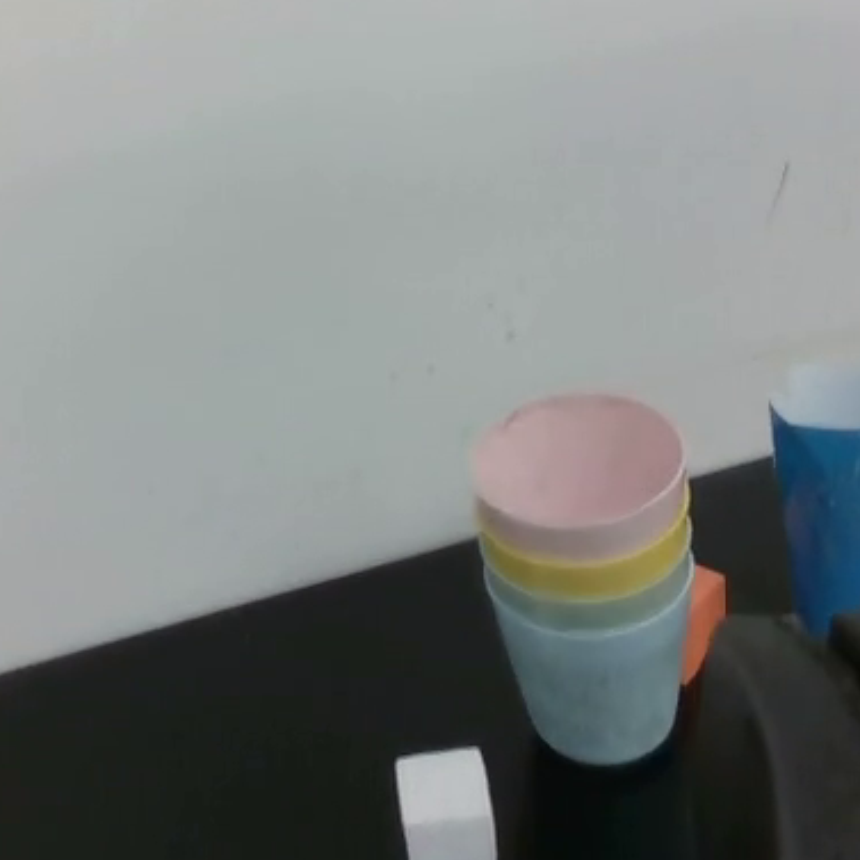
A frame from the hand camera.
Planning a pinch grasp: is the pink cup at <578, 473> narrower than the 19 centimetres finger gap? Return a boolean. True
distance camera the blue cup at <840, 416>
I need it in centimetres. 58.1 centimetres
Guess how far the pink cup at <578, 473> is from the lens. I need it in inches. 21.1 inches
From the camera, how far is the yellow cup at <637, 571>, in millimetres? 508 millimetres
